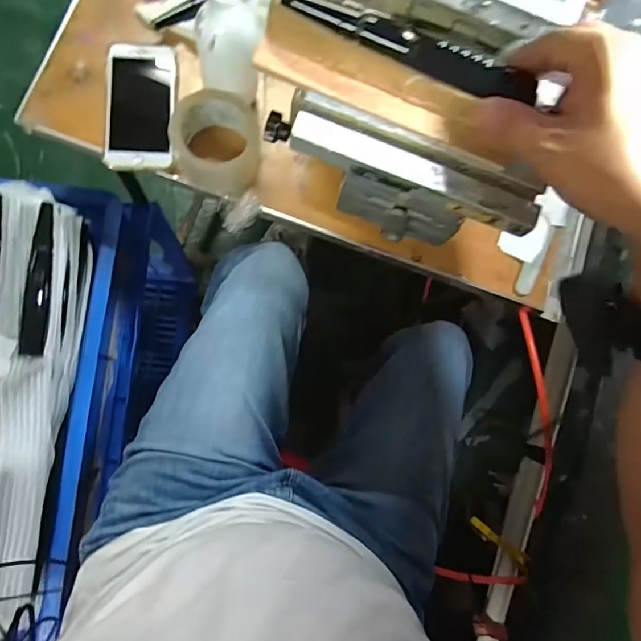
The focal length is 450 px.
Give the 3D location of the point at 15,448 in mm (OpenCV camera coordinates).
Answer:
(-342, 144, 492)

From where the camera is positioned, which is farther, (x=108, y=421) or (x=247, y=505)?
(x=108, y=421)

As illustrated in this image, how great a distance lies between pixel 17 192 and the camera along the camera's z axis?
0.520 metres

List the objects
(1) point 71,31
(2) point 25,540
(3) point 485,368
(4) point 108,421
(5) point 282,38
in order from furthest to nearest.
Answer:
(3) point 485,368 > (4) point 108,421 > (1) point 71,31 > (2) point 25,540 > (5) point 282,38

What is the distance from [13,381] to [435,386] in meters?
0.515

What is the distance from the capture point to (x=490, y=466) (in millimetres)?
1180

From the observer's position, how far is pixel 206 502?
0.491 metres

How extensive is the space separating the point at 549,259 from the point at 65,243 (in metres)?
0.591

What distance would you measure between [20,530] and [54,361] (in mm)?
190

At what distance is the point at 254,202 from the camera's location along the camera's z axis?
525mm

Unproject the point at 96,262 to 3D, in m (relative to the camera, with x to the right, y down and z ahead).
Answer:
(-0.299, -0.076, 0.601)

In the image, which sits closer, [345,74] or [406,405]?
[345,74]

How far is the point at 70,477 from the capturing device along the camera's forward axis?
0.546 m

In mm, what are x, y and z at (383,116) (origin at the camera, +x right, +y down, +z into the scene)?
(45, -147, 337)

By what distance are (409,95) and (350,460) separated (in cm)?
44.2

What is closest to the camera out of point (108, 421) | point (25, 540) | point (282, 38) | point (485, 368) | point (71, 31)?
point (282, 38)

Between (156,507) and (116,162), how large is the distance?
392 mm

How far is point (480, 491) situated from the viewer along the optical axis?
1.171m

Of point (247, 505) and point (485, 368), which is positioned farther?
point (485, 368)

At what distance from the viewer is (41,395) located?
1.653 ft

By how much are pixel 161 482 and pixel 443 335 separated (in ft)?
1.376

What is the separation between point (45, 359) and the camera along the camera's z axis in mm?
510

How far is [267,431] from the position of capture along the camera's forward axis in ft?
1.781
